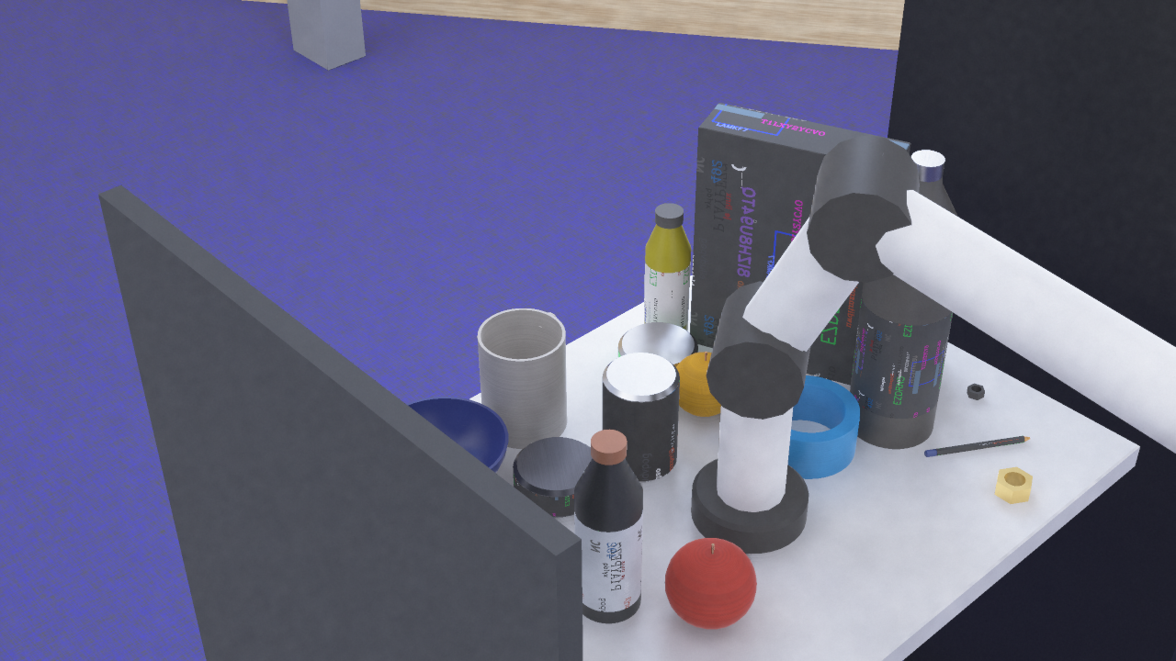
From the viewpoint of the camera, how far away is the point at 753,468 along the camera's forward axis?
1.386m

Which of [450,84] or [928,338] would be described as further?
[450,84]

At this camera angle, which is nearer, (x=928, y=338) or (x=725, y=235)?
(x=928, y=338)

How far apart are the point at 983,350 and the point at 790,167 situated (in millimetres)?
620

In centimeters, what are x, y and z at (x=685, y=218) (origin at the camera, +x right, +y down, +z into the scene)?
(21.9, -25.2, 343.6)

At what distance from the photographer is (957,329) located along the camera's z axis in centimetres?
202.0

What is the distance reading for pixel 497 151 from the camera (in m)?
3.677

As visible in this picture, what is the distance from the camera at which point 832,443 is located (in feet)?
4.863

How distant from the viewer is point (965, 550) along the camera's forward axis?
1.425 metres

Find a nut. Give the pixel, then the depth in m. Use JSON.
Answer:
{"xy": [976, 391], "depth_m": 1.611}

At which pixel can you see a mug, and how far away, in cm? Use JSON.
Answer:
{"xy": [525, 382], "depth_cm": 149.2}

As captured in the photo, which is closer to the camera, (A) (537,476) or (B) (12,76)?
(A) (537,476)

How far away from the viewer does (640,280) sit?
3242mm

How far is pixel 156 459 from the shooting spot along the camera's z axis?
279.5 centimetres

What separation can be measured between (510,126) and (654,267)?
7.238 ft

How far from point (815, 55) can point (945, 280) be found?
3000 mm

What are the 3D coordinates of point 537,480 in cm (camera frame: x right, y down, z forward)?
(-4.8, 14.2, 145.4)

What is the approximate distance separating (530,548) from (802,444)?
628 millimetres

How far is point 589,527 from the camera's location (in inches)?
50.85
